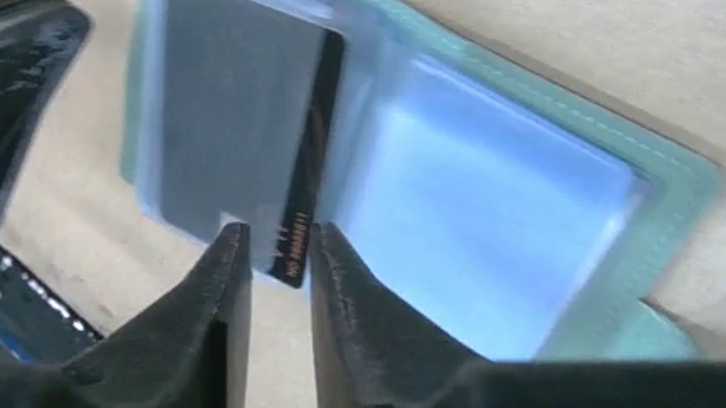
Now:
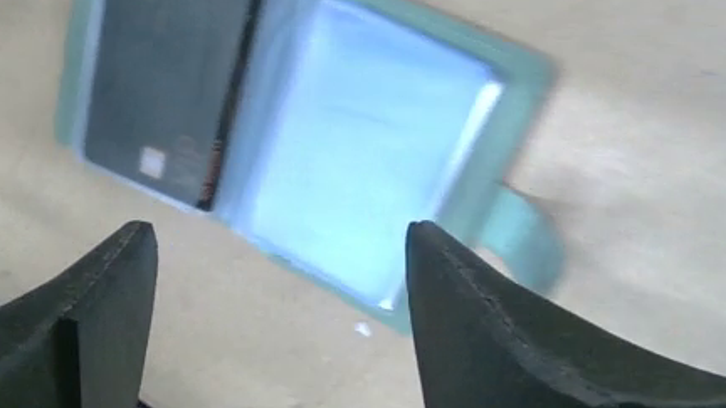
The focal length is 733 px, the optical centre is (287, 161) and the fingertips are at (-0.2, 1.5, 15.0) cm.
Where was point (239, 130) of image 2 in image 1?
[318, 202]
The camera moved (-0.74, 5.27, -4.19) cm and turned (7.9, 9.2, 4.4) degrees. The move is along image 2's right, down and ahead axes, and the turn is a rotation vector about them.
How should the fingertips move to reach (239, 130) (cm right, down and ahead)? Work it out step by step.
Same point in image 1: (318, 202)
Lens distortion: small
With the camera's turn undone = (318, 202) rotated by (-7.9, -9.2, -4.4) degrees = (206, 308)
Shift in y = 308 - 130 = 178 px
Pixels from centre = 308 - 161 = 147 px
Depth = (focal length × move down - pixels from centre × move ahead) / shift = (733 × 5.27 - 147 × (-4.19)) / 178 = (3862.91 - (-615.93)) / 178 = 4478.84 / 178 = 25.2 cm
Right of the camera = (x - centre x) × depth / focal length = (239 - 287) × 25.2 / 733 = -1.7 cm
Down from the camera = (y - centre y) × depth / focal length = (130 - 161) × 25.2 / 733 = -1.1 cm
Offset = (right, down, depth) - fingertips = (-1.7, -1.1, 25.2) - (-0.2, 1.5, 15.0) = (-1.5, -2.6, 10.2) cm
Between the fingers? no
